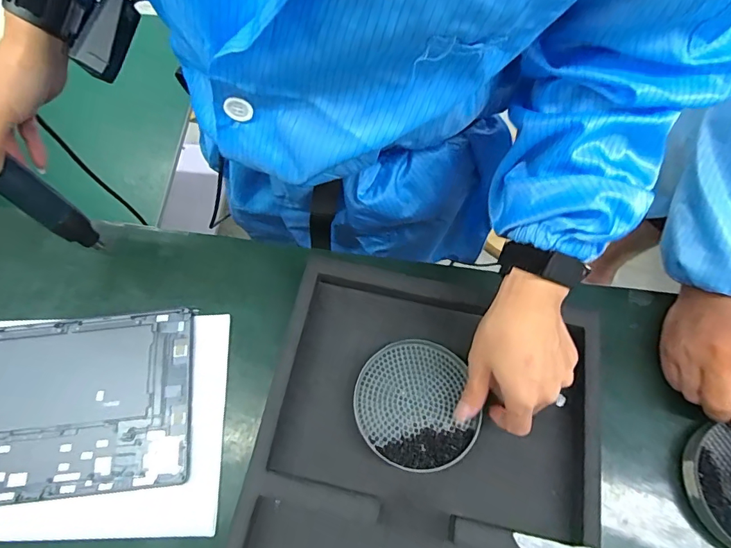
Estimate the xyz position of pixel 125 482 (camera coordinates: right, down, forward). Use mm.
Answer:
(-219, 190, 383)

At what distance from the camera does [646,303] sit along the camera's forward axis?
0.472 meters

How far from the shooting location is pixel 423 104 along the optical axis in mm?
266

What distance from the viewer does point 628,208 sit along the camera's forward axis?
293 mm

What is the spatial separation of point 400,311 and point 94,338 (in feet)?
1.036

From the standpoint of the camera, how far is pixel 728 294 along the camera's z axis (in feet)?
1.334

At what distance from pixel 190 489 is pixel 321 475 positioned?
0.122 m

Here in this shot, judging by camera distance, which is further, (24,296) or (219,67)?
(24,296)

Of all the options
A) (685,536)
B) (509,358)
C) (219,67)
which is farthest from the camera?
(685,536)

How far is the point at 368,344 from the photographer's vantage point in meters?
0.433

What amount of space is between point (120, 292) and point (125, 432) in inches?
5.75

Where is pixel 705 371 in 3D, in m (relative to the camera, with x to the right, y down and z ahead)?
(0.300, 0.087, 0.402)

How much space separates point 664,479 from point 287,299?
0.394m

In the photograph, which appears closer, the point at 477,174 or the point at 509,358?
the point at 509,358

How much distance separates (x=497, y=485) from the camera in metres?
0.388

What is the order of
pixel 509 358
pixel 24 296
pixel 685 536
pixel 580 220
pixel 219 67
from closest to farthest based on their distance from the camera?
pixel 219 67, pixel 580 220, pixel 509 358, pixel 685 536, pixel 24 296

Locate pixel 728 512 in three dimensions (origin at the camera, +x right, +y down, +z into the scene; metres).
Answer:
(0.309, 0.204, 0.390)

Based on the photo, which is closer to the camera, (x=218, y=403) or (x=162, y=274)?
(x=218, y=403)

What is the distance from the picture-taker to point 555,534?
366 mm

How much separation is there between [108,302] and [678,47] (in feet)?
1.712

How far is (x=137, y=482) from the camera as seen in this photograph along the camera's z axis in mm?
384

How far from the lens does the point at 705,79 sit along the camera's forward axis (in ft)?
0.941

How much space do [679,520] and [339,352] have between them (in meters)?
0.335
